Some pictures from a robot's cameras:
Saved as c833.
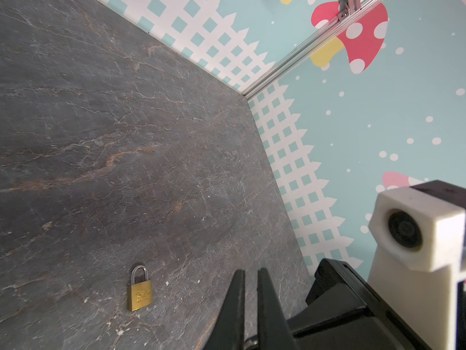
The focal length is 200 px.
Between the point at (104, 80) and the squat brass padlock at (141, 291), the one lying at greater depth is the point at (104, 80).
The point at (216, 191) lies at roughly 16.6in from the camera.
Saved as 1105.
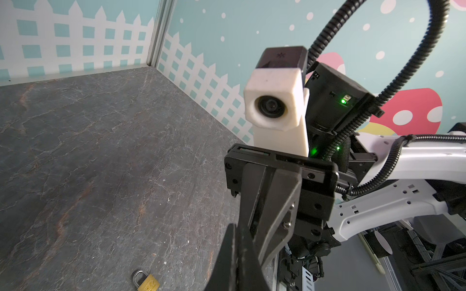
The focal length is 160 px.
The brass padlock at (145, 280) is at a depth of 10.3in.
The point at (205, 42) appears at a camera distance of 24.0in.
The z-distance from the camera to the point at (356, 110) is 6.4in.
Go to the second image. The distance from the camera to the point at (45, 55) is 15.8in.
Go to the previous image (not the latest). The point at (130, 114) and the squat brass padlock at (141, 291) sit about 9.6in from each other.
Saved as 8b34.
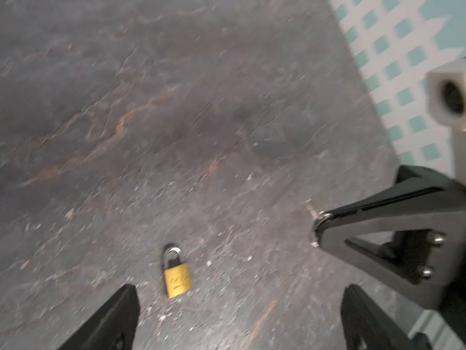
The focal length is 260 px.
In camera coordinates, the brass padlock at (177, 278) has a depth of 10.4in.
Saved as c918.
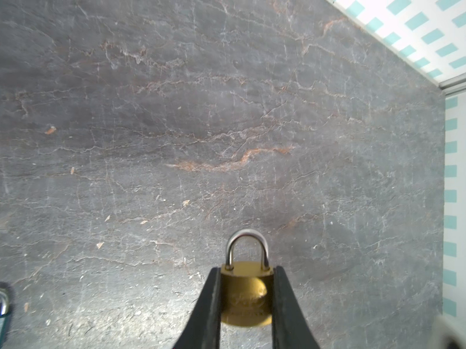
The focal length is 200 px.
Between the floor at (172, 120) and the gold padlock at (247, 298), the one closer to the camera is the gold padlock.
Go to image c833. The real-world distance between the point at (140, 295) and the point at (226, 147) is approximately 13.9in.
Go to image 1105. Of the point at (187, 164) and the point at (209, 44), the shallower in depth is the point at (187, 164).
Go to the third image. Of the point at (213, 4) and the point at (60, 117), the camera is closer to the point at (60, 117).
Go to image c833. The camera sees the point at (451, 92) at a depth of 17.3in.
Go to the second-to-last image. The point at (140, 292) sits 10.1in from the camera.
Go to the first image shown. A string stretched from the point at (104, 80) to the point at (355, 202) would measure 26.0in.
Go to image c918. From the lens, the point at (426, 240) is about 15.6in away.
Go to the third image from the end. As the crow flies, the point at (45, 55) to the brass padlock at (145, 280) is 21.3in.
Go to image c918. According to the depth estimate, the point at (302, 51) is 12.1in from the camera.
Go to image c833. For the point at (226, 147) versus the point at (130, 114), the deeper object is the point at (226, 147).
